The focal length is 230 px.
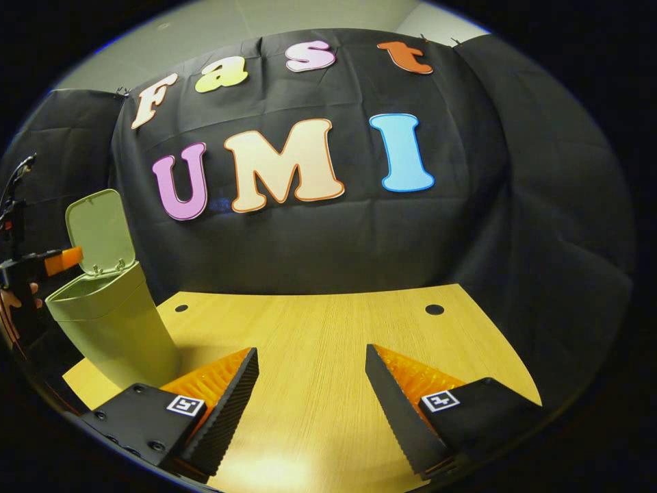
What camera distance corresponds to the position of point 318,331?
1.756 ft

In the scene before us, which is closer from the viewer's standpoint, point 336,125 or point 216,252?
point 336,125

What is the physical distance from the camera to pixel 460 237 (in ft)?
2.177

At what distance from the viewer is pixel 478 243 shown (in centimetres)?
66.3

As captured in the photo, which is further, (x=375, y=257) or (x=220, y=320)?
(x=375, y=257)

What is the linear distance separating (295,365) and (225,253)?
1.739ft

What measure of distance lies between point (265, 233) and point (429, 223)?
549 millimetres

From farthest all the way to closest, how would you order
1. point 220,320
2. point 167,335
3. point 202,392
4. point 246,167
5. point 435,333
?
point 246,167
point 220,320
point 435,333
point 167,335
point 202,392

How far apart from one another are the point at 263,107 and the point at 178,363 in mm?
940

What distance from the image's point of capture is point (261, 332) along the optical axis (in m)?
0.533

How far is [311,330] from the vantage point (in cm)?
54.0

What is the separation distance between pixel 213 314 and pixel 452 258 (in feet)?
2.775

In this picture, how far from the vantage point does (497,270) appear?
0.675 m

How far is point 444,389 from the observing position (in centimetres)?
7.8

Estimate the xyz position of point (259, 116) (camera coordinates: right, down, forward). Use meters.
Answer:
(-0.233, -0.530, 0.620)

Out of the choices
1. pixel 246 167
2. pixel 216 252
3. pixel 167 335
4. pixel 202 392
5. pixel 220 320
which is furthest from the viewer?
pixel 216 252

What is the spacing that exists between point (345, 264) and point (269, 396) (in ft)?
1.659

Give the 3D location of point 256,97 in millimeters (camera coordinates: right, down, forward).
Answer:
(-247, -633, 601)

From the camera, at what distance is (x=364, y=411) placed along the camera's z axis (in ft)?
0.895

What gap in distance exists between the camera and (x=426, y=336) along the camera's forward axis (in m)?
0.458

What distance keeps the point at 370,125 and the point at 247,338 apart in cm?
81.4

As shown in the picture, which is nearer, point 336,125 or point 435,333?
point 435,333

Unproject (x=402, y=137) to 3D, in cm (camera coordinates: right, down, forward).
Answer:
(24.9, -40.0, 60.6)
